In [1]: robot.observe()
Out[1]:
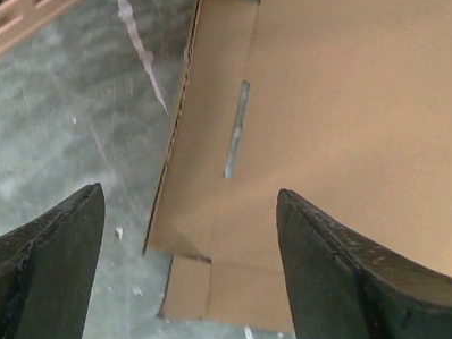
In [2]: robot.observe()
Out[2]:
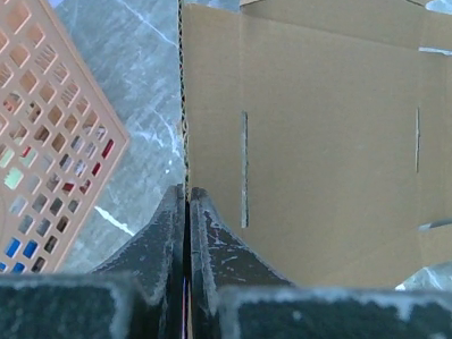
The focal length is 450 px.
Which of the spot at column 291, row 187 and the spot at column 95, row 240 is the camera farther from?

The spot at column 95, row 240.

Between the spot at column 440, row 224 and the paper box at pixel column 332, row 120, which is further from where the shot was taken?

The spot at column 440, row 224.

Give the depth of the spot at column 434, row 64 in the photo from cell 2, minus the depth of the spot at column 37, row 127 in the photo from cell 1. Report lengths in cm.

12.8 cm.

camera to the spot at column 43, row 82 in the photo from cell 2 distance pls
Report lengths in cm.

33.4 cm.

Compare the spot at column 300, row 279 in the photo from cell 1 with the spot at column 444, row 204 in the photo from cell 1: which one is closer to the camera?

The spot at column 300, row 279 in the photo from cell 1.

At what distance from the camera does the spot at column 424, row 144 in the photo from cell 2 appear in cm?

32.4 cm.

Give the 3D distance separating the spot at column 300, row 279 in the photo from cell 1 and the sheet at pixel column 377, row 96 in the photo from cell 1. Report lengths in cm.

15.3 cm.

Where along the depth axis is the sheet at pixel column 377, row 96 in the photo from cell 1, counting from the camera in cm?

24.5 cm.

